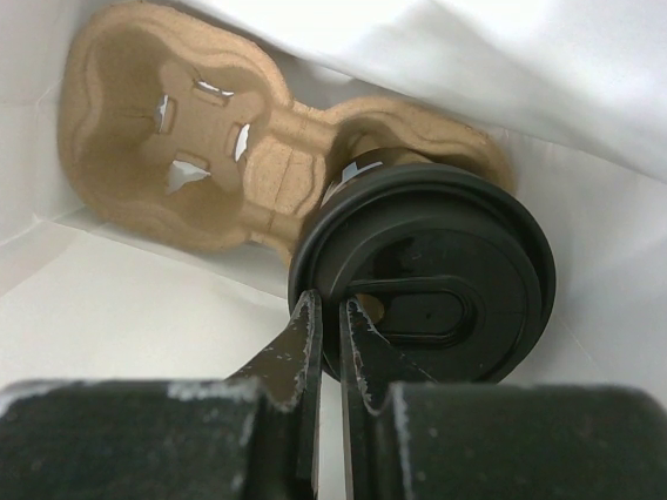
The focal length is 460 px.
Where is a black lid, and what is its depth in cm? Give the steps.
Position in the image: (440, 250)
Edge pixels: (291, 266), (555, 276)
Size in pixels = √((555 − 291)² + (276 − 266)²) = 264 px
Actual size ≈ 8.5 cm
Distance from the camera = focal length × actual size ÷ size in pixels = 460 × 8.5 ÷ 264 = 14.8 cm
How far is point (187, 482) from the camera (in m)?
0.032
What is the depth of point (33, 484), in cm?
3.0
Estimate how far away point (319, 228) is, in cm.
14.3
